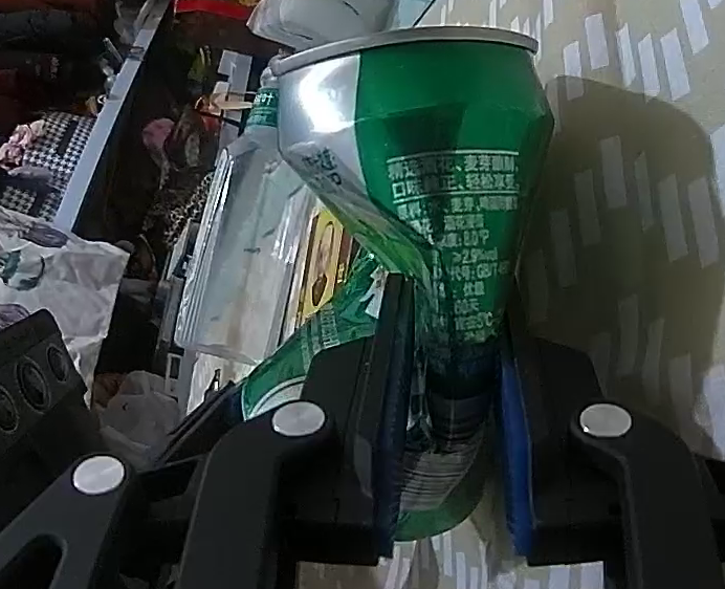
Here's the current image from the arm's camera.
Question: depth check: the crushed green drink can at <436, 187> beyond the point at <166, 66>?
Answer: no

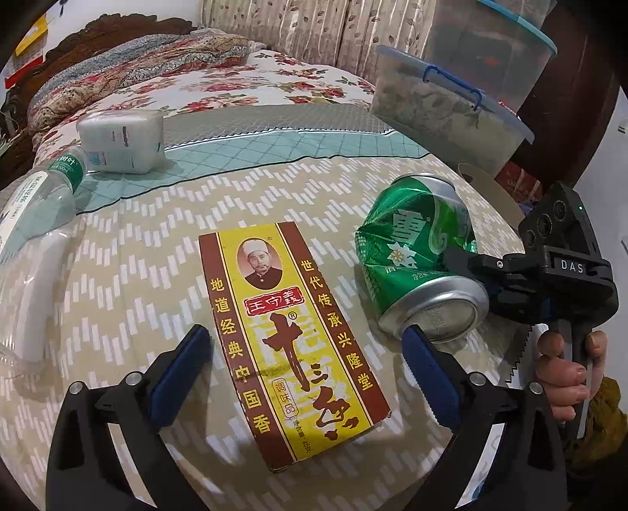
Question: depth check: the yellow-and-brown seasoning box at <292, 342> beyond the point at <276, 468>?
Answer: yes

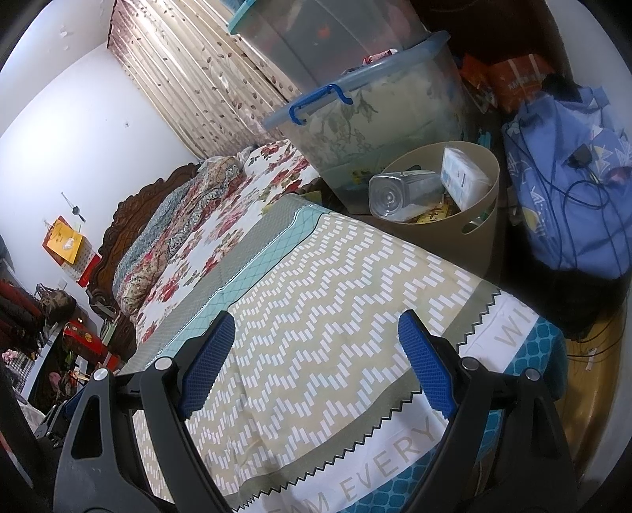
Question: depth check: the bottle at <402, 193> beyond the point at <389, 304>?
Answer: yes

